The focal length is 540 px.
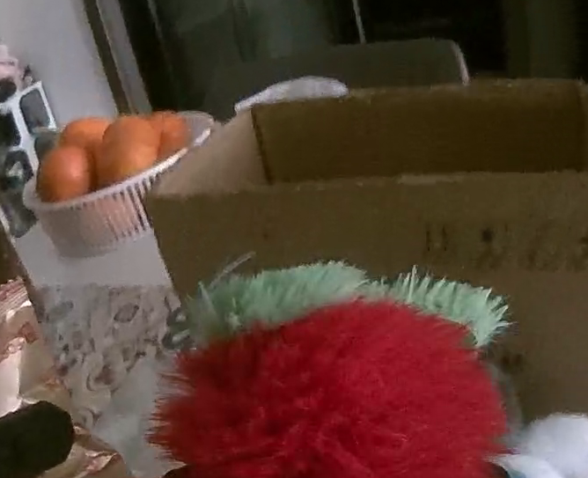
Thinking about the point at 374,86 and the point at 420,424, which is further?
the point at 374,86

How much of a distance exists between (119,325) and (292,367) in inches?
16.12

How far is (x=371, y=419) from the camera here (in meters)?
0.078

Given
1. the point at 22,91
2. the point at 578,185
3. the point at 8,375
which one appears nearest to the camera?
the point at 8,375

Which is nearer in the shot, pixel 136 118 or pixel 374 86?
pixel 136 118

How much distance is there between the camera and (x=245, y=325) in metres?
0.096

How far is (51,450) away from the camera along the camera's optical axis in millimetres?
129

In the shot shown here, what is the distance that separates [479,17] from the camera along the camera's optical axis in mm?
1468

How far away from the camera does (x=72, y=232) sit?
0.578m

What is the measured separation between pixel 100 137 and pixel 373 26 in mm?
1139

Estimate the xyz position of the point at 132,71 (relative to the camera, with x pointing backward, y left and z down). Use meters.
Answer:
(-1.744, 0.556, -0.576)

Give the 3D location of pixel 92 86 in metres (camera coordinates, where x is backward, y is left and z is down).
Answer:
(-1.750, 0.702, -0.535)

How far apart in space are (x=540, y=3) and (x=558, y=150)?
1.365m

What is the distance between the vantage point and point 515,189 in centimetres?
19.6

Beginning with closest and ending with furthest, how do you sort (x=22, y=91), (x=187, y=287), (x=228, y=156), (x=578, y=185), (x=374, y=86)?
(x=578, y=185)
(x=187, y=287)
(x=228, y=156)
(x=374, y=86)
(x=22, y=91)

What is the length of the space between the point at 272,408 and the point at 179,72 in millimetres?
1830

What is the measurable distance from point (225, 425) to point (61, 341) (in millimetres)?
431

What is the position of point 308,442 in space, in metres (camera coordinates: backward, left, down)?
(-0.075, -0.002, 0.029)

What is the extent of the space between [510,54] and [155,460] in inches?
61.61

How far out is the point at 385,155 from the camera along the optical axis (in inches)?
14.15

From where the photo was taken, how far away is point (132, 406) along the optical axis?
364 millimetres

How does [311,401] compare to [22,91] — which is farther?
[22,91]

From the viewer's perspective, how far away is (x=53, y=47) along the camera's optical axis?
5.603ft
